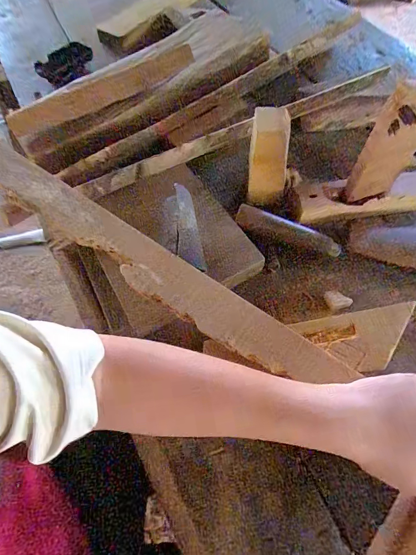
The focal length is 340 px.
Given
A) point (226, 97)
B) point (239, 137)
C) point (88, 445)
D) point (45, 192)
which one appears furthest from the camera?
point (226, 97)

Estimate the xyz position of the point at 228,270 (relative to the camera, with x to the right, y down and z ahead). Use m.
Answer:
(0.024, -0.009, 0.400)

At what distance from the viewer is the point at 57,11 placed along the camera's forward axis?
0.798m

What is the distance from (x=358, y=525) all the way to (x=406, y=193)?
39.5cm

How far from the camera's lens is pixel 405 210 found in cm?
48.2

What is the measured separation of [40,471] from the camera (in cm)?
34.5

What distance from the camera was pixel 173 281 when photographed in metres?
0.351

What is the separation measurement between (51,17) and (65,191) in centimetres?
69.1

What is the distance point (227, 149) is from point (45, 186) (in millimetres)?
240

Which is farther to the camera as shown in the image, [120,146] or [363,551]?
[120,146]

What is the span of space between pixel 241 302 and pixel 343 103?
0.413 meters

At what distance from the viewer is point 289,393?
27.5 cm

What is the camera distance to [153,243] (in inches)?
14.45

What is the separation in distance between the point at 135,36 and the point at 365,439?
77.3cm

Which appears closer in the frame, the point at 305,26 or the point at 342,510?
the point at 342,510

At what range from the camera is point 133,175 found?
0.449 meters

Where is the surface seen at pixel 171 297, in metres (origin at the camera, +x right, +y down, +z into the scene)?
(-0.037, 0.020, 0.345)

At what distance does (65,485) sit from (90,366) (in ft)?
0.674

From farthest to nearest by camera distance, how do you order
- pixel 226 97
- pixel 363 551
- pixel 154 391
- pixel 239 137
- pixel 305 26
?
pixel 305 26, pixel 226 97, pixel 239 137, pixel 363 551, pixel 154 391

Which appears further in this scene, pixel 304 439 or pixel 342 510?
pixel 342 510

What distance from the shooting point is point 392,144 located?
39.3cm

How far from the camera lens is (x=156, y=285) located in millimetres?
347

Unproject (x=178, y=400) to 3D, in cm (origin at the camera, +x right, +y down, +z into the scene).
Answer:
(-2.3, 9.8, 27.0)
